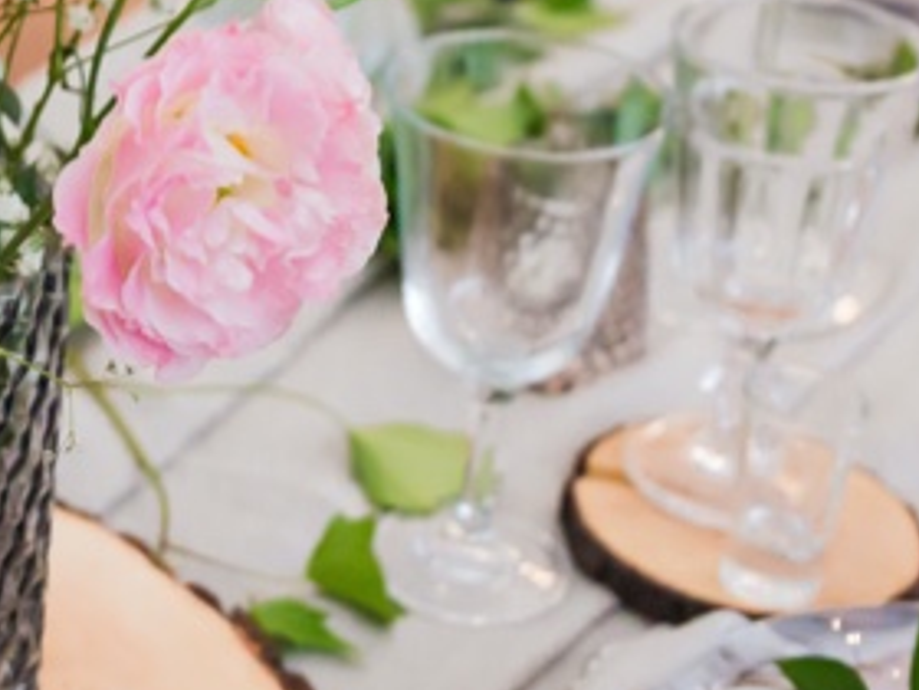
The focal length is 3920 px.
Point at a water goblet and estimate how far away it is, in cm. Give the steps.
Pixel: (507, 267)
Edge pixels: (467, 622), (533, 37)
Apparent size = √((533 - 467)² + (622 - 37)²) = 589 px
Actual size ≈ 17.0 cm
Distance = focal length × actual size / apparent size = 3920 × 17.0 / 589 = 113.1 cm
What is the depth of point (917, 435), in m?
1.251
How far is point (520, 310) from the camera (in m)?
1.127
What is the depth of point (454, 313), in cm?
113.4
